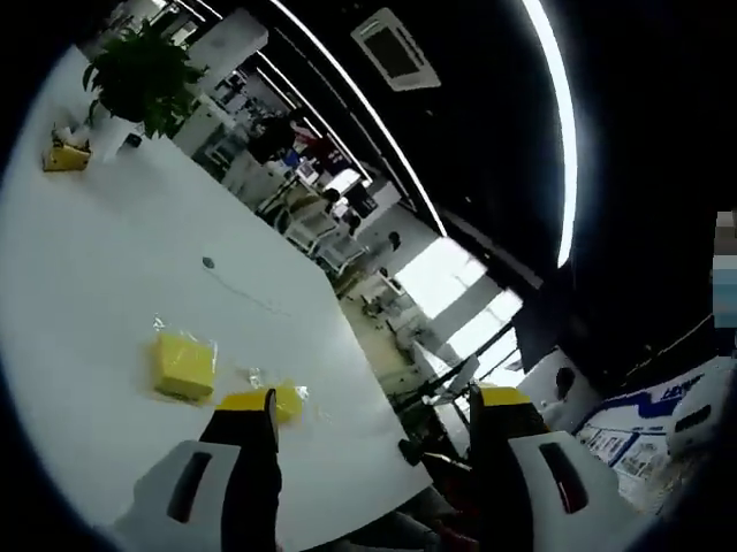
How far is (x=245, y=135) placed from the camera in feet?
7.778

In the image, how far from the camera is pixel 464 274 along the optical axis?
5522 millimetres

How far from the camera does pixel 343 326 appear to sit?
1026 millimetres

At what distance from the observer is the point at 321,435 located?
42.0 cm

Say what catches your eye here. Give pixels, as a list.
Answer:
- small yellow box (65,158)
- white table (81,265)

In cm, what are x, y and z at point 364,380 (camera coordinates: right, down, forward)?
(-3.0, 36.4, 79.7)

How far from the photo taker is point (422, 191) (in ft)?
16.430

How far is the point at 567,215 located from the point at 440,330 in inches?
153.34

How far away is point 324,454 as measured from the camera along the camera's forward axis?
0.378 m

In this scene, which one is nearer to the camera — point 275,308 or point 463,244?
point 275,308

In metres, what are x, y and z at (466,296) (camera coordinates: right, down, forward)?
(2.122, 0.461, 5.236)

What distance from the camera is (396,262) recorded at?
20.364 ft

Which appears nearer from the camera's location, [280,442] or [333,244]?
[280,442]

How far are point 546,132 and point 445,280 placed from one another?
4.422 metres

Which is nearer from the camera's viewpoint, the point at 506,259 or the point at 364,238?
the point at 506,259

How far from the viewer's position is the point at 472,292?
5.215 m

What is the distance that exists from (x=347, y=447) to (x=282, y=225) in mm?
2690

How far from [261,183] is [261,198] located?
0.220 meters
